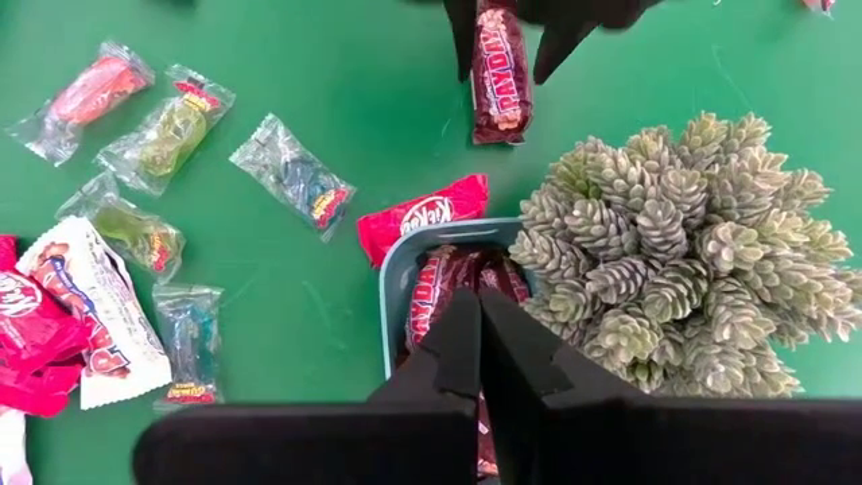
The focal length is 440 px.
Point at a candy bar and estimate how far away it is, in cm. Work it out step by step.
Location: (70, 262)
Edges: (52, 227), (132, 397)
Apparent size = sqrt((132 - 52)^2 + (397 - 227)^2) = 188 px
Real size: about 9.7 cm
Depth = focal length * real size / apparent size = 440 * 9.7 / 188 = 22.7 cm
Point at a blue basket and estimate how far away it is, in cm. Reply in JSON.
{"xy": [492, 231], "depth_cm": 24.1}
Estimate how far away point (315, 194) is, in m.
0.261
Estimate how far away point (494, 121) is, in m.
0.266
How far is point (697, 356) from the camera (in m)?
0.168
